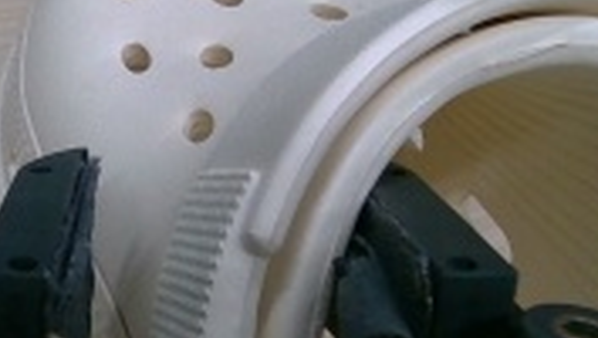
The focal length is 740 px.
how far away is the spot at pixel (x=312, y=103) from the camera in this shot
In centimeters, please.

8.5 centimeters.

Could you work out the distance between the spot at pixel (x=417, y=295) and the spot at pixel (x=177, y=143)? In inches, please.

2.3 inches.

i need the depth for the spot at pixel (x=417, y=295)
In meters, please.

0.078 meters.

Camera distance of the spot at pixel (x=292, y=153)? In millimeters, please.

82 millimeters.

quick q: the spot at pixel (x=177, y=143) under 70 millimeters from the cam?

No.

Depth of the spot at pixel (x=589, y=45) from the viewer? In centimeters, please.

10.0 centimeters.

